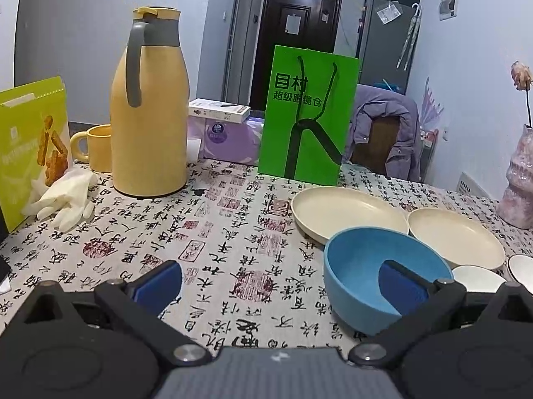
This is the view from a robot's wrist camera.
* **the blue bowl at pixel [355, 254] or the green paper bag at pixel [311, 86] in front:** the blue bowl
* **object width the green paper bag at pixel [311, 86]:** 16.6cm
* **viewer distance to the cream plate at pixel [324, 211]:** 54.2cm
